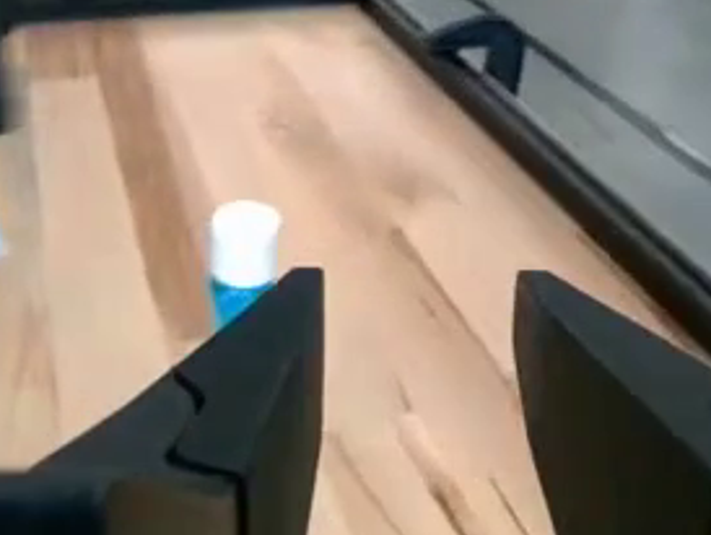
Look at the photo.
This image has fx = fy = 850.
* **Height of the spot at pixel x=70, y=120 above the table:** 0.0cm
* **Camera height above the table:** 24.7cm
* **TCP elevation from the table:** 17.8cm
